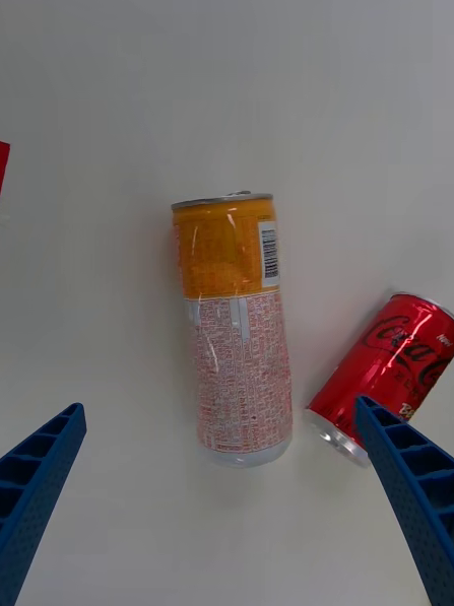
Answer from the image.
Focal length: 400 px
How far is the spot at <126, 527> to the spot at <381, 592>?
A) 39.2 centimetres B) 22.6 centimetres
B
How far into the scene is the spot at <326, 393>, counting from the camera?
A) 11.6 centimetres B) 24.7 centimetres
B
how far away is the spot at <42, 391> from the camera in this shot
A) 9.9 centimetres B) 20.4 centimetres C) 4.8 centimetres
B
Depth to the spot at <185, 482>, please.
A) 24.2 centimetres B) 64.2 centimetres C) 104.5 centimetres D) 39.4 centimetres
A
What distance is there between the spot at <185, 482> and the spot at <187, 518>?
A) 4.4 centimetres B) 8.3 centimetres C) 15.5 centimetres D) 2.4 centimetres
D
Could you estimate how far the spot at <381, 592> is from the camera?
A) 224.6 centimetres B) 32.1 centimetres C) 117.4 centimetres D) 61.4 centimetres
B
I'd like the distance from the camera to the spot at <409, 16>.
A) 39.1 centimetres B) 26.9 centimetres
B
